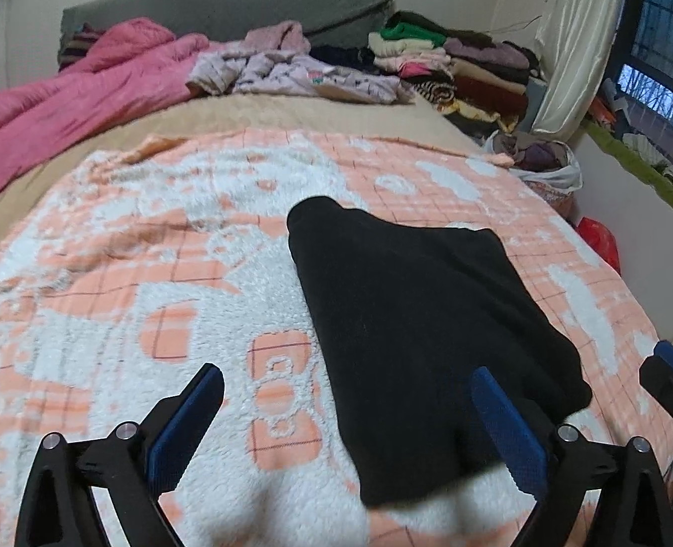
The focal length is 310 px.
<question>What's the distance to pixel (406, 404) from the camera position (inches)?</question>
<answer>about 6.7 in</answer>
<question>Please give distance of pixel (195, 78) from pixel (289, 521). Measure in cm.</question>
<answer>about 94.8 cm</answer>
